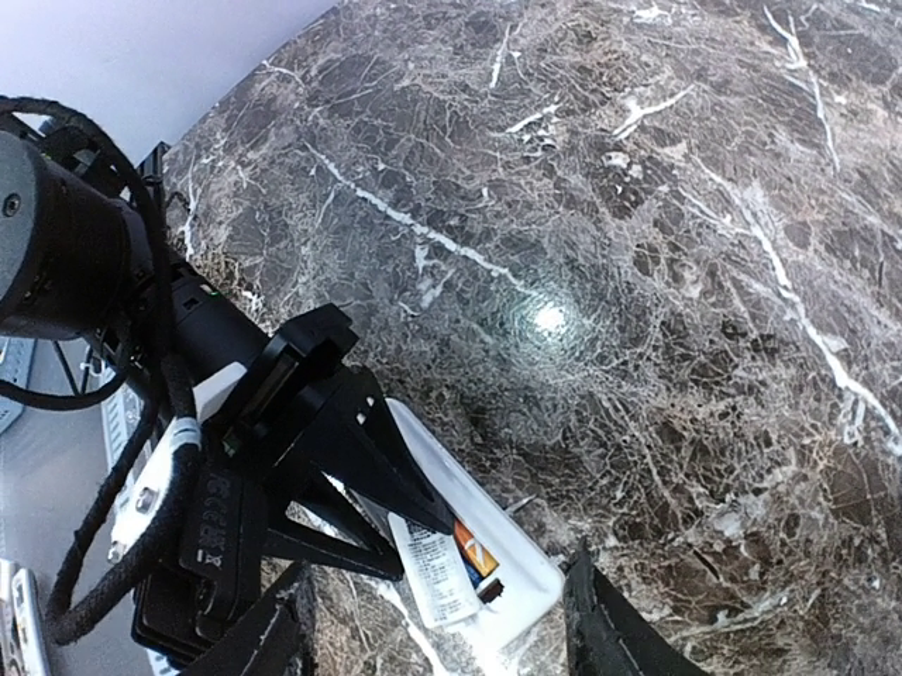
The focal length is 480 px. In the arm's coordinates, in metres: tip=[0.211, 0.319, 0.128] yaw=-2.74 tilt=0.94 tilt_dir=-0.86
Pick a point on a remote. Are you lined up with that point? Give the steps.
Remote: pixel (517, 572)
Going straight down, the gripper lands at: (537, 564)
Gap right in the image: about -0.009 m
Gap up in the image: about -0.003 m
Image right, in the arm's axes = (cos(yaw), sin(yaw)) = (cos(-2.74), sin(-2.74)) = (-0.920, -0.391)
Image up, in the arm's axes = (-sin(yaw), cos(yaw)) = (0.391, -0.920)
Move = gap right * image right + gap up * image up = -0.009 * (-0.920, -0.391) + (-0.003) * (0.391, -0.920) = (0.007, 0.006) m
Goal = tip + move = (0.211, 0.319) + (0.007, 0.006) = (0.218, 0.325) m
Length of the move = sqrt(0.007^2 + 0.006^2) = 0.009 m
Lined up (within 0.02 m)? 0.009 < 0.02, so yes
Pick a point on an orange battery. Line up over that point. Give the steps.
Orange battery: pixel (478, 554)
Going straight down, the gripper lands at: (537, 564)
Gap right in the image: about -0.025 m
Gap up in the image: about 0.006 m
Image right, in the arm's axes = (cos(yaw), sin(yaw)) = (cos(-2.74), sin(-2.74)) = (-0.920, -0.391)
Image up, in the arm's axes = (-sin(yaw), cos(yaw)) = (0.391, -0.920)
Move = gap right * image right + gap up * image up = -0.025 * (-0.920, -0.391) + 0.006 * (0.391, -0.920) = (0.025, 0.004) m
Goal = tip + move = (0.211, 0.319) + (0.025, 0.004) = (0.236, 0.323) m
Length of the move = sqrt(0.025^2 + 0.004^2) = 0.025 m
Lined up already (within 0.02 m)? 0.025 >= 0.02, so no
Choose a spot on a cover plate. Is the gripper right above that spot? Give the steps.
Cover plate: pixel (434, 572)
Going straight down, the gripper lands at: (537, 564)
Gap right in the image: about -0.042 m
Gap up in the image: about -0.002 m
Image right, in the arm's axes = (cos(yaw), sin(yaw)) = (cos(-2.74), sin(-2.74)) = (-0.920, -0.391)
Image up, in the arm's axes = (-sin(yaw), cos(yaw)) = (0.391, -0.920)
Move = gap right * image right + gap up * image up = -0.042 * (-0.920, -0.391) + (-0.002) * (0.391, -0.920) = (0.038, 0.018) m
Goal = tip + move = (0.211, 0.319) + (0.038, 0.018) = (0.249, 0.337) m
Length of the move = sqrt(0.038^2 + 0.018^2) = 0.042 m
Lined up (within 0.02 m)? 0.042 >= 0.02, so no
